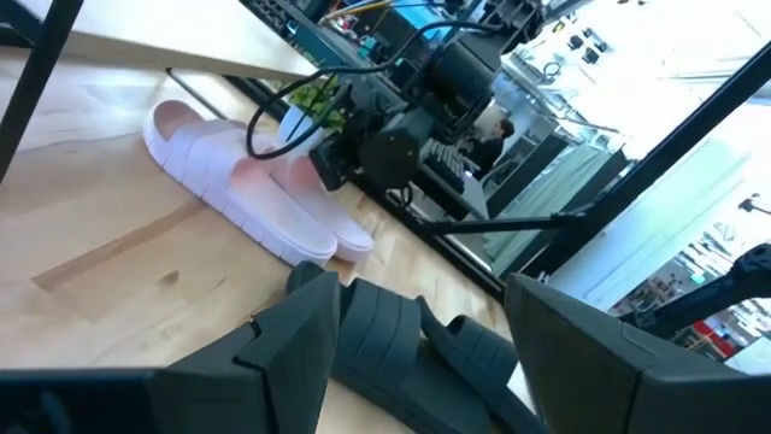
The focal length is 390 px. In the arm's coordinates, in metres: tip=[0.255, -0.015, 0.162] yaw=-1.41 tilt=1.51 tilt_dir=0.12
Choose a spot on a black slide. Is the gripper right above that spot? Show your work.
Black slide: pixel (389, 368)
Going straight down, the gripper lands: below the picture
Gap right in the picture ~ 0.107 m
Gap up in the picture ~ 0.154 m
Picture right, in the arm's axes = (cos(yaw), sin(yaw)) = (cos(-1.41), sin(-1.41)) = (0.160, -0.987)
Picture up, in the arm's axes = (-sin(yaw), cos(yaw)) = (0.987, 0.160)
Move = gap right * picture right + gap up * picture up = 0.107 * (0.160, -0.987) + 0.154 * (0.987, 0.160) = (0.169, -0.081) m
Goal = tip + move = (0.255, -0.015) + (0.169, -0.081) = (0.424, -0.096) m
Distance to move = sqrt(0.169**2 + (-0.081)**2) = 0.187 m
Lined up (within 0.02 m)? 0.187 >= 0.02, so no
